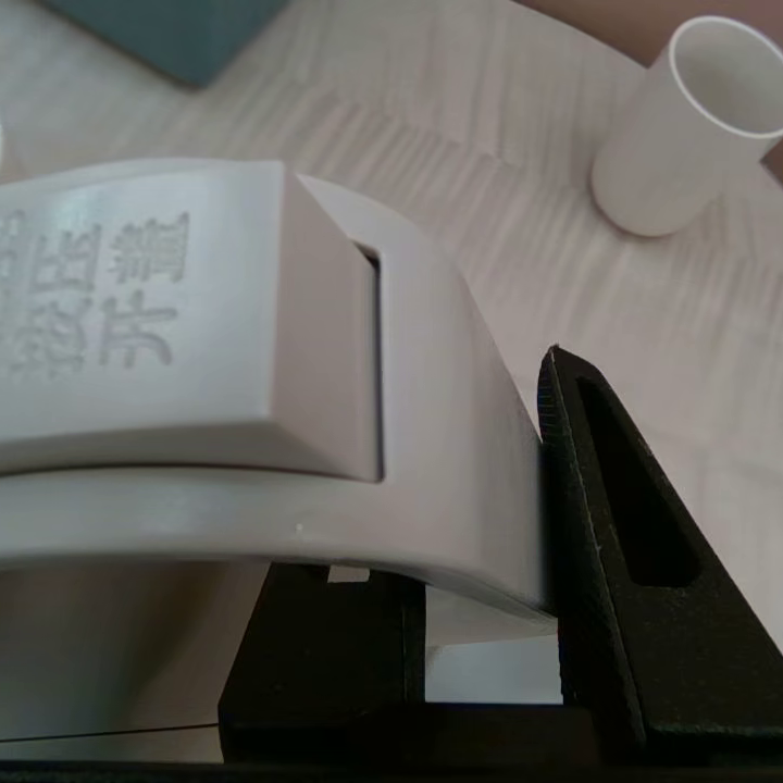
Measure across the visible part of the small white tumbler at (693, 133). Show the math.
Actual size ~ 6.9 cm
Opposite edges: (637, 91), (743, 170)
Apparent size = sqrt((743 - 637)**2 + (170 - 91)**2) = 132 px
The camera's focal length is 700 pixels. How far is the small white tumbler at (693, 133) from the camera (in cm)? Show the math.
Distance from the camera = focal length * actual size / apparent size = 700 * 6.9 / 132 = 36.6 cm
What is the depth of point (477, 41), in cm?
45.4
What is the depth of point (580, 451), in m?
0.093
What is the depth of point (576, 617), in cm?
8.3
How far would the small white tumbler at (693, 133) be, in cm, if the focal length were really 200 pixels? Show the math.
Distance from the camera = focal length * actual size / apparent size = 200 * 6.9 / 132 = 10.5 cm
